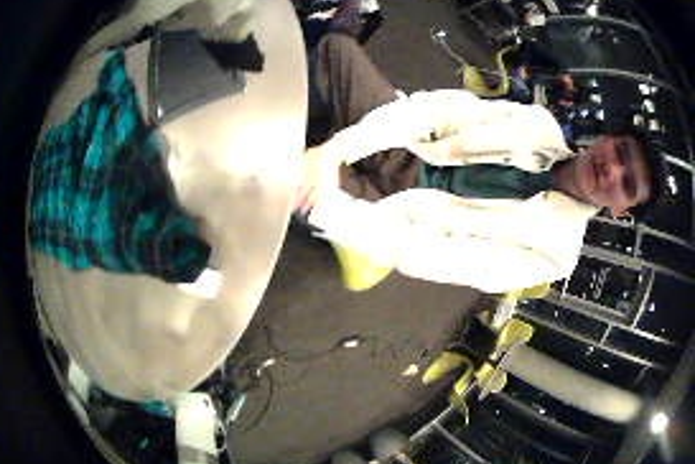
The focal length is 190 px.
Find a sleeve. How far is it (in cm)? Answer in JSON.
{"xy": [411, 233], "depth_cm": 39.1}
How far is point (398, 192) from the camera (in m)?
0.50
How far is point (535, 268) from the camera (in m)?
0.30
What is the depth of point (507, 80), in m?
1.09
